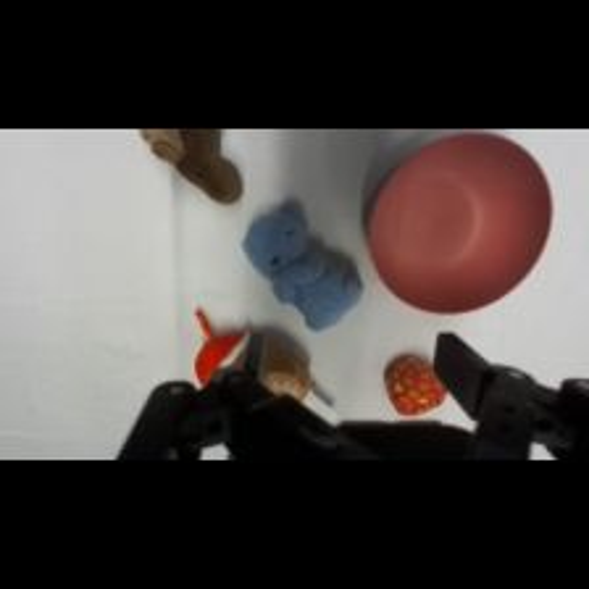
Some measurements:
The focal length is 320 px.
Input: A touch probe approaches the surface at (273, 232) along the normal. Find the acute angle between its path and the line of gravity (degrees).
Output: 31
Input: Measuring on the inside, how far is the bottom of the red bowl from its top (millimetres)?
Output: 58
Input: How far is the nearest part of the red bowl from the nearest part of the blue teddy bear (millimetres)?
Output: 23
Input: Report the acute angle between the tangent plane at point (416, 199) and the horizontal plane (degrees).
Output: 4
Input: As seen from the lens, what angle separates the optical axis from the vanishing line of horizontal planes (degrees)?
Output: 74
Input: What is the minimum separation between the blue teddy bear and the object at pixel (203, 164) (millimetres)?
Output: 29
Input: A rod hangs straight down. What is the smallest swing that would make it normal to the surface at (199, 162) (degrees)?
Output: 2
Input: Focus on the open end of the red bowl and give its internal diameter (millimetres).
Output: 163
